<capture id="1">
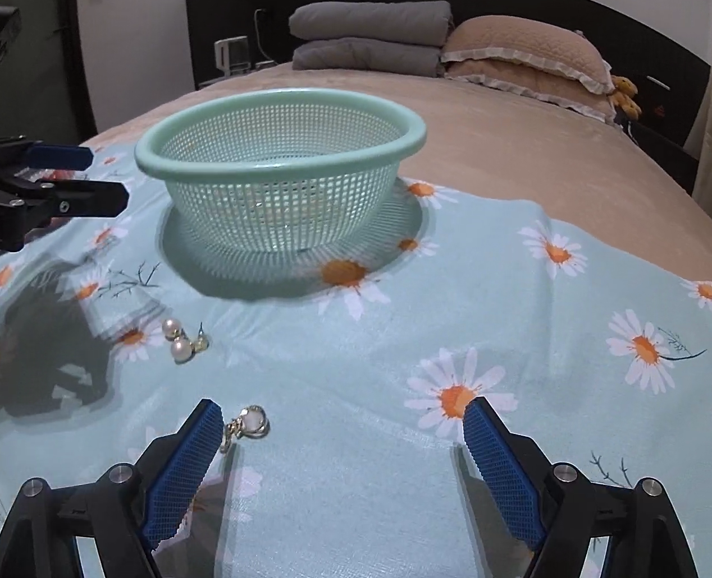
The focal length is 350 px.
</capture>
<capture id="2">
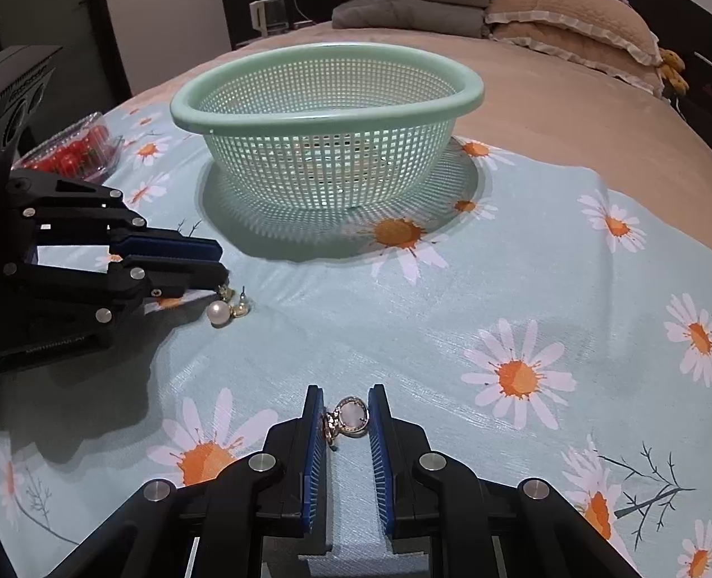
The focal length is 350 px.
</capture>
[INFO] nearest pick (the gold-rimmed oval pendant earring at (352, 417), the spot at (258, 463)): the spot at (258, 463)
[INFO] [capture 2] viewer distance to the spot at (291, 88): 0.278 meters
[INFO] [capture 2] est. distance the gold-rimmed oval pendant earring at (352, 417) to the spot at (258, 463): 0.054 meters
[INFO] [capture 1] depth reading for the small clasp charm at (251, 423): 0.132 meters
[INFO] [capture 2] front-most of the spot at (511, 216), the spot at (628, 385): the spot at (628, 385)
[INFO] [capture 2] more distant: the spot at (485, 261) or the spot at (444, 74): the spot at (444, 74)
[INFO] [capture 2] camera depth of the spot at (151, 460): 0.108 meters
